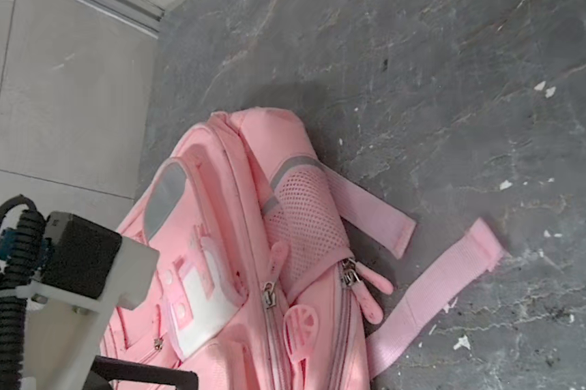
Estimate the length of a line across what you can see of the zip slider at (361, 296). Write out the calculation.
True span ≈ 4.7 cm
Edges: (342, 261), (377, 324)
Span in the image = √((377 - 342)² + (324 - 261)²) = 72 px
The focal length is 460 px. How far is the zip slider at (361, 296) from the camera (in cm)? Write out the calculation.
Distance from the camera = focal length × true span / span in the image = 460 × 4.7 / 72 = 30.0 cm
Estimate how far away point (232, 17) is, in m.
0.54
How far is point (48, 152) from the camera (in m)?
0.70
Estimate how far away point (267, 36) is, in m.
0.48
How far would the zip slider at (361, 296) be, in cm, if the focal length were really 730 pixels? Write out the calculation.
Distance from the camera = focal length × true span / span in the image = 730 × 4.7 / 72 = 47.7 cm
